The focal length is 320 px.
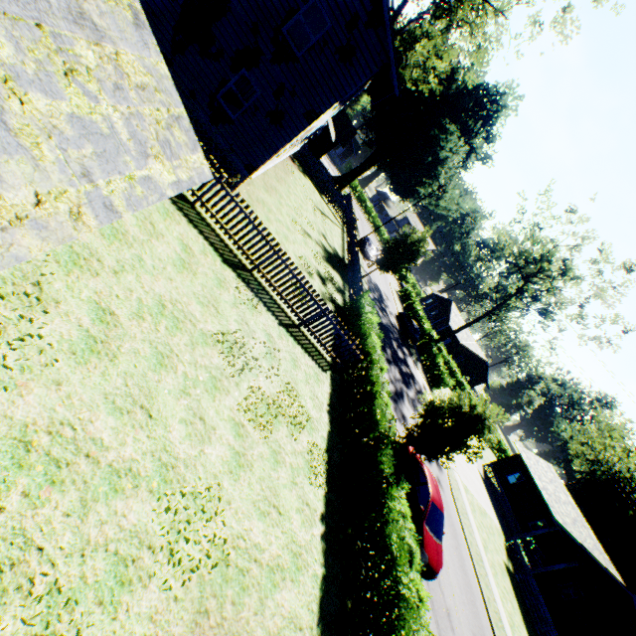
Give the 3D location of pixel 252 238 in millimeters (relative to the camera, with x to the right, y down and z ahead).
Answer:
(-2467, -3033, 12055)

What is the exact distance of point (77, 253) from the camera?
6574 millimetres

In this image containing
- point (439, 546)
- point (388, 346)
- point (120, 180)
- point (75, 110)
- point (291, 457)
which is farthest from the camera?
point (388, 346)

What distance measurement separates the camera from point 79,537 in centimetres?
446

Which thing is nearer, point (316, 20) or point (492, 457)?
point (316, 20)

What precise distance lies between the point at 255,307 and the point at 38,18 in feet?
33.2

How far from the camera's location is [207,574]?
18.5ft

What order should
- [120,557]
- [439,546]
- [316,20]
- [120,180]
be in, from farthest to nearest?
[316,20], [439,546], [120,557], [120,180]

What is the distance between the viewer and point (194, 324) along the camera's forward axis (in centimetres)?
847

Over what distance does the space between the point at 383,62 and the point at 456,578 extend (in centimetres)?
2257

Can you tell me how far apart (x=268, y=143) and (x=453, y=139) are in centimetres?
3658

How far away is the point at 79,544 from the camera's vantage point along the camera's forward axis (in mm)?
4426

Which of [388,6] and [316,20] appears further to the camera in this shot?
[316,20]

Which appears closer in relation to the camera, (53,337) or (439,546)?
(53,337)

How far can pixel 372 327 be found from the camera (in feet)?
60.4

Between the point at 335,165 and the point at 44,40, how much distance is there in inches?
3066

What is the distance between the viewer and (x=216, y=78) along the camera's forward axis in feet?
41.9

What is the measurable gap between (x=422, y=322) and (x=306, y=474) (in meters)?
36.9

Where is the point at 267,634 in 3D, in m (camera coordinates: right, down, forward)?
(-0.95, 6.01, 6.04)

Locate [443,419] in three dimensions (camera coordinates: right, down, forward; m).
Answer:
(5.23, 4.23, 13.22)

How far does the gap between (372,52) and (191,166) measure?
13251 millimetres

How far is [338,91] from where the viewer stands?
12.8 m

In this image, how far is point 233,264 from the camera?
11.7 metres
